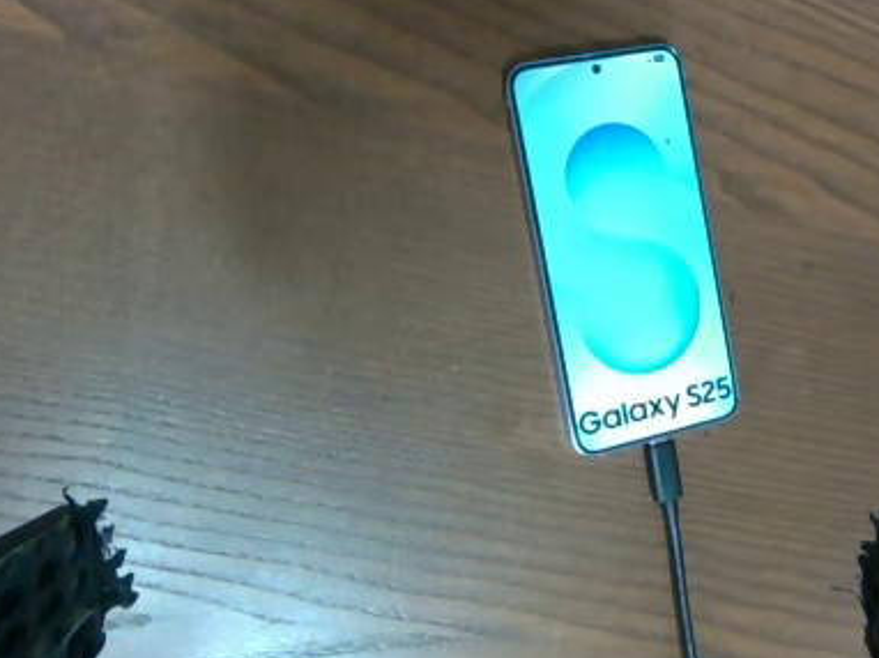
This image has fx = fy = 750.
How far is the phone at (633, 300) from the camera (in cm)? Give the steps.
Actual size: about 14.5 cm
Endpoints: (588, 51), (658, 436)
Size in pixels = sqrt((658 - 588)^2 + (436 - 51)^2) = 391 px
Depth = focal length * actual size / size in pixels = 750 * 14.5 / 391 = 27.8 cm
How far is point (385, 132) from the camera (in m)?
0.263
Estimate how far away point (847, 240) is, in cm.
31.2
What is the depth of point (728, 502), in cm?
30.0
